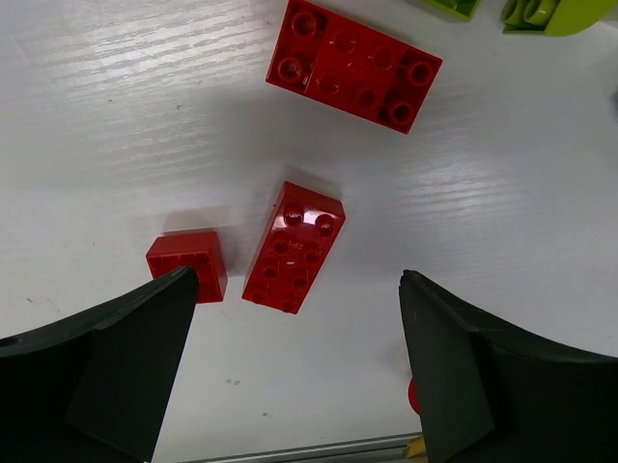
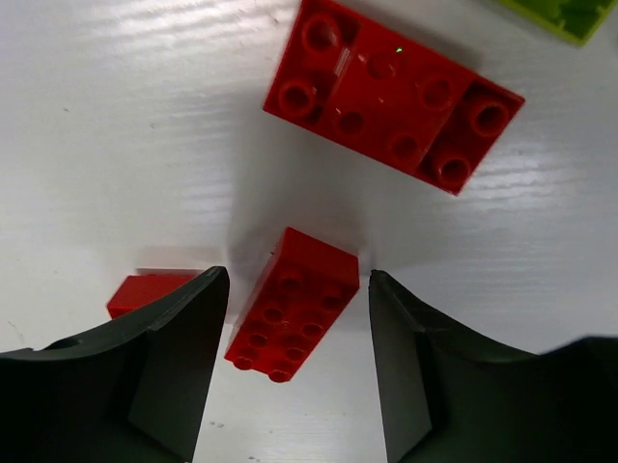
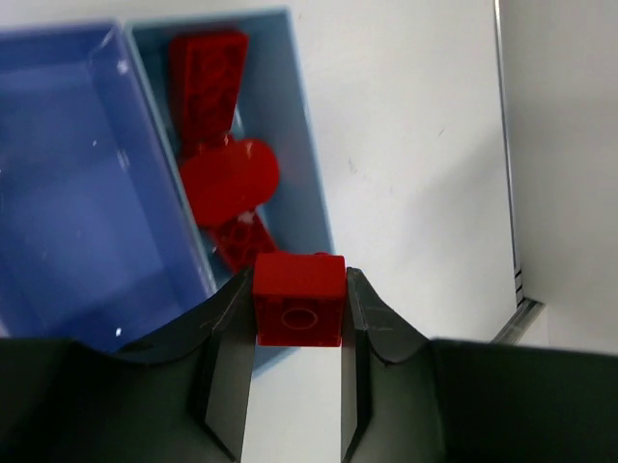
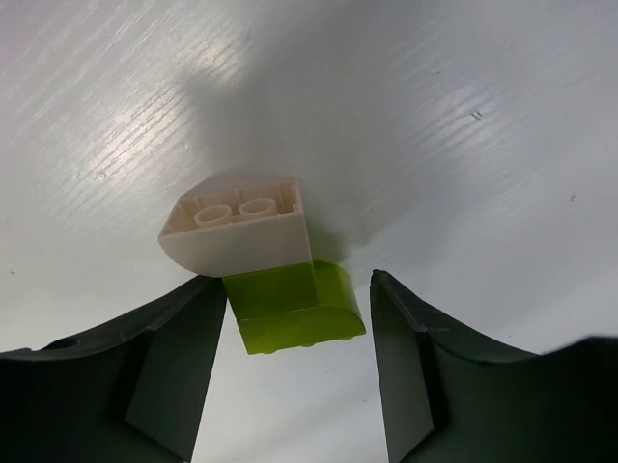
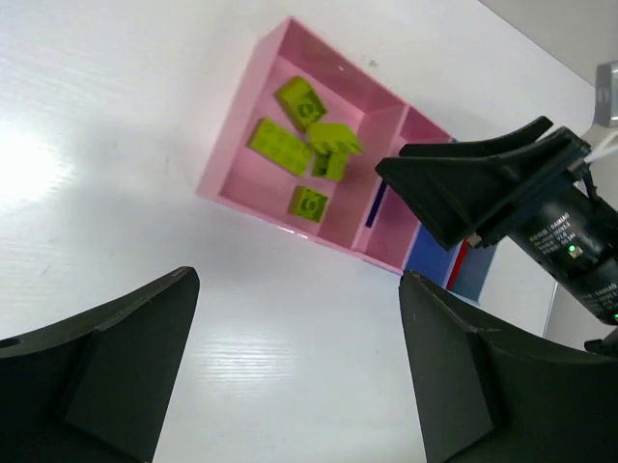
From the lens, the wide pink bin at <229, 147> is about 32.4 cm away.
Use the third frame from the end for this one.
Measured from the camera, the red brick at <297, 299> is 12.8 cm away.
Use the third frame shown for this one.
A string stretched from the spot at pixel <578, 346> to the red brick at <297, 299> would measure 65.5 cm.
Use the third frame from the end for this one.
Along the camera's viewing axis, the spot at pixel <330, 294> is 12.5 cm out.
